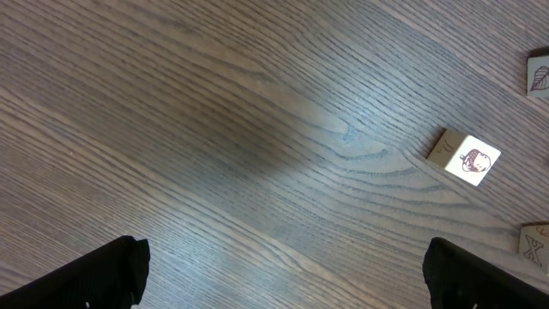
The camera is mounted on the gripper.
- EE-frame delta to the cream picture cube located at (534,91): right by 202 mm; up by 22 mm; forward by 145 mm
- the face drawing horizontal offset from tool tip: right by 151 mm
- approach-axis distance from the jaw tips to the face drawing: 112 mm
